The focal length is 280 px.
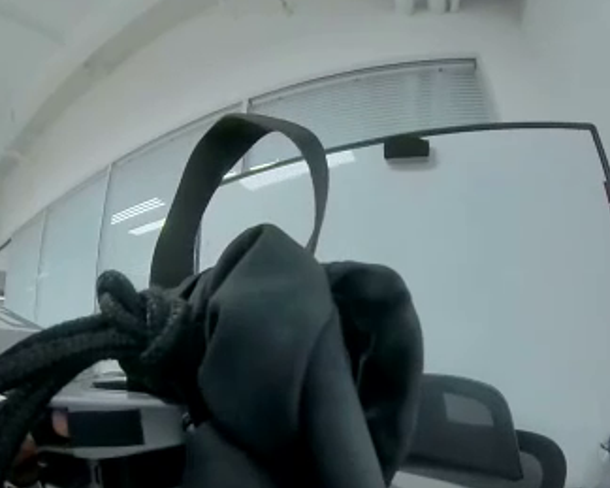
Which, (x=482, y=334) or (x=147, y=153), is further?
(x=147, y=153)

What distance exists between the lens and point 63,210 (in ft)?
6.911

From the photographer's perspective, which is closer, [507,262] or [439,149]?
[507,262]

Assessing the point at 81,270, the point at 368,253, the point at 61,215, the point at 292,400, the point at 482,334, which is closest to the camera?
the point at 292,400

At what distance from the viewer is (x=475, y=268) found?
0.607 metres

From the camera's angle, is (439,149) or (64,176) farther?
(64,176)

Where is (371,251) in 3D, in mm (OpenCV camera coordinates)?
(167, 15, 715)

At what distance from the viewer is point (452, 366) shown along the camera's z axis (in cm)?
55.9

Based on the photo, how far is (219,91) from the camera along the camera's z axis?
64.08 inches

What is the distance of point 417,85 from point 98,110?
2495mm

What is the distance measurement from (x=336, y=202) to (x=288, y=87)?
95.7 centimetres

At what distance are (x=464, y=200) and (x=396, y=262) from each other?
0.751ft

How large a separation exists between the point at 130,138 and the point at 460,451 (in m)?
2.385

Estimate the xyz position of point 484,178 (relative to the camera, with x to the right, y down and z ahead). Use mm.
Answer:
(438, -184, 659)

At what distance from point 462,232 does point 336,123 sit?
87.1cm

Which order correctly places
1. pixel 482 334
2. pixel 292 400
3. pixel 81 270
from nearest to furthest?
pixel 292 400, pixel 482 334, pixel 81 270

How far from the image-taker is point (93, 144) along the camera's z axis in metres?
2.095

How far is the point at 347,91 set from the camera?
134.2 centimetres

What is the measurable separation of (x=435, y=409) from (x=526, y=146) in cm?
68.5

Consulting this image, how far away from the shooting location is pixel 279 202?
2.880 ft

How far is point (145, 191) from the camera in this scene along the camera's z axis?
1.672 m

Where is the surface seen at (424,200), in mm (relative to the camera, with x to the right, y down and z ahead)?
(295, -117, 701)

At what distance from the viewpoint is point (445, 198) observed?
68.2cm
